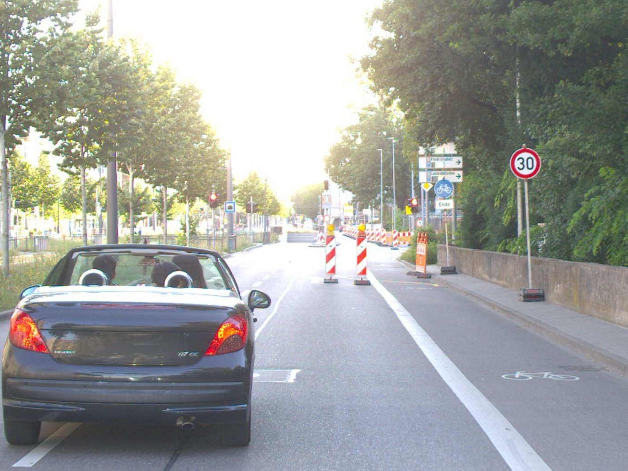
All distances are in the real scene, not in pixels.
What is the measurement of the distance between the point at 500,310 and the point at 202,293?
727 inches

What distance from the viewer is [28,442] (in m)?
10.0

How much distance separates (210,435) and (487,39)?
25623mm

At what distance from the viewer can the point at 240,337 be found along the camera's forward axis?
10.2 m

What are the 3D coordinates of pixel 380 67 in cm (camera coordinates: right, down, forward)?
(202, -505, 4763)

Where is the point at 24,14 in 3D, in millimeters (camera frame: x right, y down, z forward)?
(-5591, -4239, 30508)

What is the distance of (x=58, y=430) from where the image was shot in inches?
386

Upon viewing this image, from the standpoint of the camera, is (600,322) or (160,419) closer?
(160,419)

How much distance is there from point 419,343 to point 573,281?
25.7 feet

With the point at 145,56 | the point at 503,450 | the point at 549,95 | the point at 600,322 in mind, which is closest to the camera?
the point at 503,450

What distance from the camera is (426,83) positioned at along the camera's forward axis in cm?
4445

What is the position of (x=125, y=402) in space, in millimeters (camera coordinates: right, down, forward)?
(-1175, 1032, 9783)

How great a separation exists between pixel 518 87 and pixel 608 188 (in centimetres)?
1619

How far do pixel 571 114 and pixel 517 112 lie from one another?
31.6 ft

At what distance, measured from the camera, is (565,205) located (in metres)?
33.1

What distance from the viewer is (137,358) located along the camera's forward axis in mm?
9853

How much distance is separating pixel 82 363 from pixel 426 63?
3349 cm

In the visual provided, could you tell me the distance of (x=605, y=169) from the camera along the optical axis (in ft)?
101

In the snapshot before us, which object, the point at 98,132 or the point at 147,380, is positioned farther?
the point at 98,132

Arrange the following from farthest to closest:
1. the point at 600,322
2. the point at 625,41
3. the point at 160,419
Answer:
the point at 625,41
the point at 600,322
the point at 160,419

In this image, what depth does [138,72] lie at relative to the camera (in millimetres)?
41277

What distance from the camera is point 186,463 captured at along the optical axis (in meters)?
10.2
